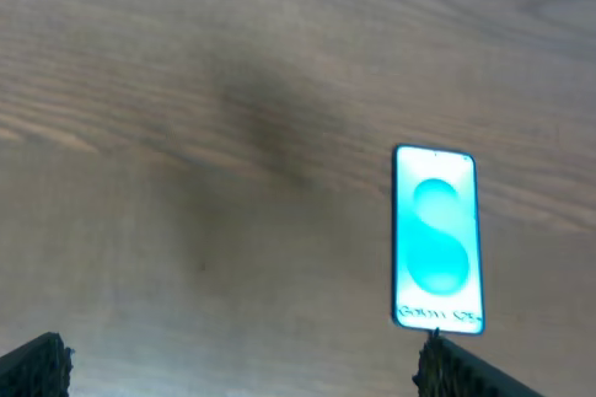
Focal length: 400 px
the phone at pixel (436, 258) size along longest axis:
6.0 in
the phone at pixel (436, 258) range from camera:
13.0 in
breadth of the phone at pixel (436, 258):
2.9 in
